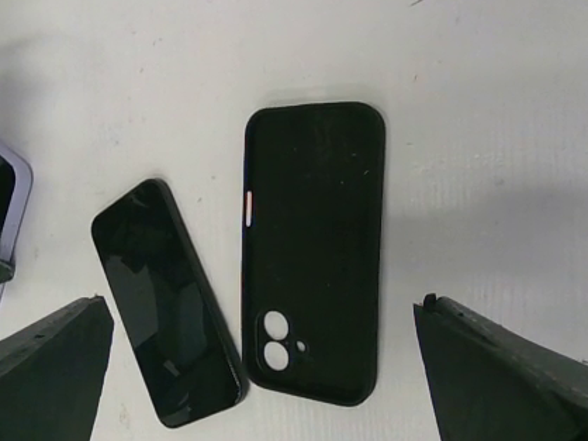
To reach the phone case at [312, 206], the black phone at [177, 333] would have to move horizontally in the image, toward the right.
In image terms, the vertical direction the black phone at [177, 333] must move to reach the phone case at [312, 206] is up.
